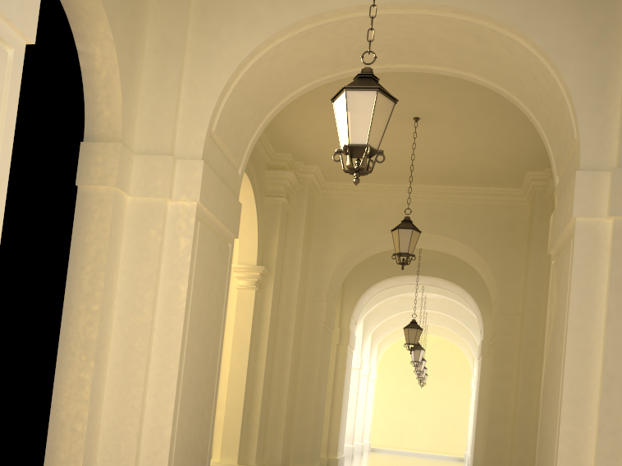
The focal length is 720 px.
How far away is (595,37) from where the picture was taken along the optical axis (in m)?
7.10

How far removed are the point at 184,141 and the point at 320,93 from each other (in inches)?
186

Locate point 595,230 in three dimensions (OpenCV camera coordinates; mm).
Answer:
(2541, -11, 6635)

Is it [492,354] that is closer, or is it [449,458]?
[492,354]

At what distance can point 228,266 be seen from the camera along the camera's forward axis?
8.51 metres

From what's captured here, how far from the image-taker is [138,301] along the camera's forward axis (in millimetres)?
7092

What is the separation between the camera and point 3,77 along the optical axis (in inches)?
165

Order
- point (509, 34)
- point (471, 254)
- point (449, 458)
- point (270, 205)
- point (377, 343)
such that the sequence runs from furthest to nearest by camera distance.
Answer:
point (449, 458), point (377, 343), point (471, 254), point (270, 205), point (509, 34)

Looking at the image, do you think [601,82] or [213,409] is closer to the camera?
[601,82]

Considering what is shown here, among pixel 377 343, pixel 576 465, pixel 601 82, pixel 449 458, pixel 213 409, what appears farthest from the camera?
pixel 449 458

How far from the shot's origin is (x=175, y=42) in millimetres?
7735

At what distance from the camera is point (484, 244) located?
1531cm

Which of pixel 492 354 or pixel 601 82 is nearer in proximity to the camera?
pixel 601 82

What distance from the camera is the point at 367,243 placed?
52.5 ft

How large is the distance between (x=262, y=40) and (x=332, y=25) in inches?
29.8

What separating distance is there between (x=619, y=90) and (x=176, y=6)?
4.37m

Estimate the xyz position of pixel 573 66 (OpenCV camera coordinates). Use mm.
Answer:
(2396, -1484, 7064)

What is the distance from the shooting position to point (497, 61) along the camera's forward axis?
26.3 ft

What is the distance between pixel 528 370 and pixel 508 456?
77.7 inches

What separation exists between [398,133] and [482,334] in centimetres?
832

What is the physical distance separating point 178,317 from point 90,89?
2.37m

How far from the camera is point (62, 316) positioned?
687 centimetres

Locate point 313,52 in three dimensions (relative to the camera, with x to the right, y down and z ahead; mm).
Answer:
(23, -1920, 8280)
